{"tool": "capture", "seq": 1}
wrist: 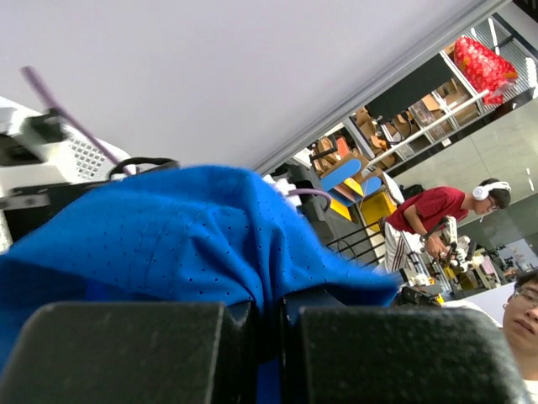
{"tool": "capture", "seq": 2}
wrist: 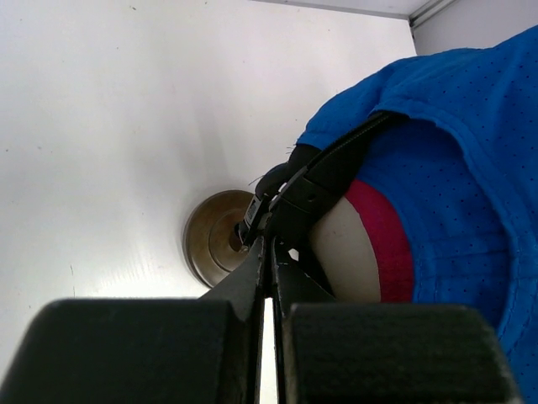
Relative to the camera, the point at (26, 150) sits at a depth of 39cm.
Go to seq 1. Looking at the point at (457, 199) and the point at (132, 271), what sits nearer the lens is the point at (132, 271).
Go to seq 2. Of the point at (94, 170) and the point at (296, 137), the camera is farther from the point at (296, 137).
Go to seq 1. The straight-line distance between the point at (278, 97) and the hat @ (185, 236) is 69cm.
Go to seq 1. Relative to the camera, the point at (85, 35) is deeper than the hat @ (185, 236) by 44cm.
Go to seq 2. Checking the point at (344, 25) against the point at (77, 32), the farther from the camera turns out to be the point at (344, 25).
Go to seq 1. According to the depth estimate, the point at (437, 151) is 431cm from the camera.
